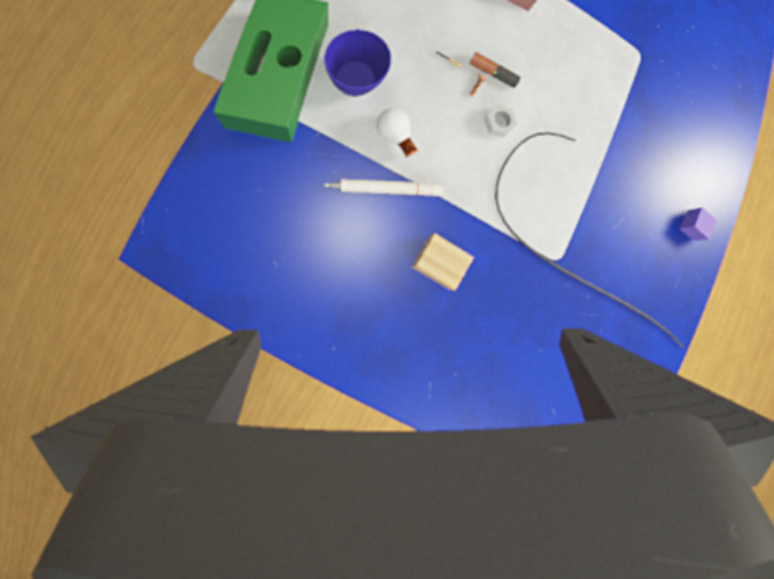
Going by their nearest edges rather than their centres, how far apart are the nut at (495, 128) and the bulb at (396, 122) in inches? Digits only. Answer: 2.8
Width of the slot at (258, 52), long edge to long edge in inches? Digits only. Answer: 0.5
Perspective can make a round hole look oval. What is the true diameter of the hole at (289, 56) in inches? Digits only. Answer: 0.8
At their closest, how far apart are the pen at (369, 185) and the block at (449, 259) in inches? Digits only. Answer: 1.4
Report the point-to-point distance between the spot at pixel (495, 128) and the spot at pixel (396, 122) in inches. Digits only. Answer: 3.7
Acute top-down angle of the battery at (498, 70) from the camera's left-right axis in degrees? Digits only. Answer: 25
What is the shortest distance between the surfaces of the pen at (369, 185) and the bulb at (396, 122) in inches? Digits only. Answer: 0.8
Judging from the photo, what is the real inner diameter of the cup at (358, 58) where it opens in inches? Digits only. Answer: 2.1
